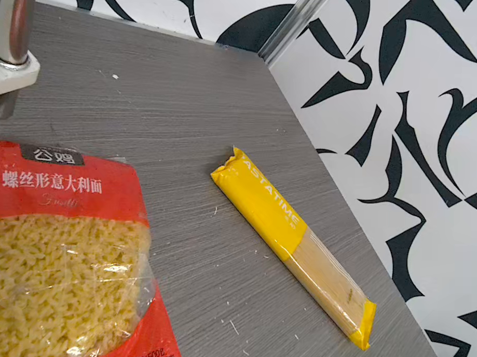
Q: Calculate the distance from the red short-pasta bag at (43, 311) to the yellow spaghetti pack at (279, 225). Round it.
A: about 31 centimeters
